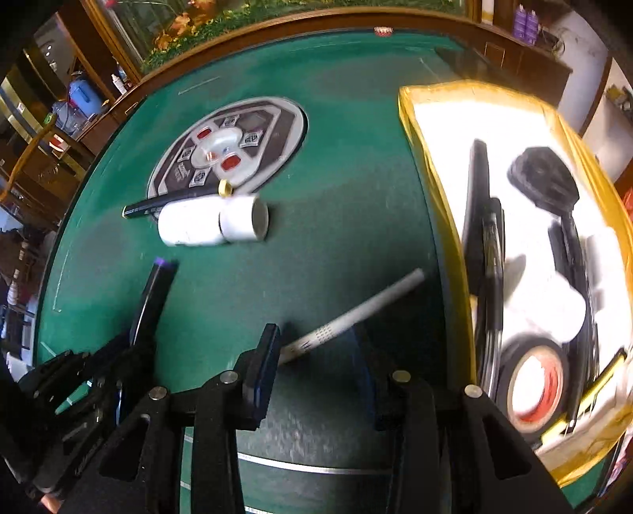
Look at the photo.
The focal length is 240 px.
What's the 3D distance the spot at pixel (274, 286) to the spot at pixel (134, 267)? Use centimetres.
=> 15.0 cm
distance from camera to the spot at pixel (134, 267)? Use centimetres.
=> 18.4 cm
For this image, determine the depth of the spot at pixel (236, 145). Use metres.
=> 0.213 m
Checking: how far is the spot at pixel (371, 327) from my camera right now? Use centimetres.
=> 12.9 cm
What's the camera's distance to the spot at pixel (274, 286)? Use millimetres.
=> 149 mm
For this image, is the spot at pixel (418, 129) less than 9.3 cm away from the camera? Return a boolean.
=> false
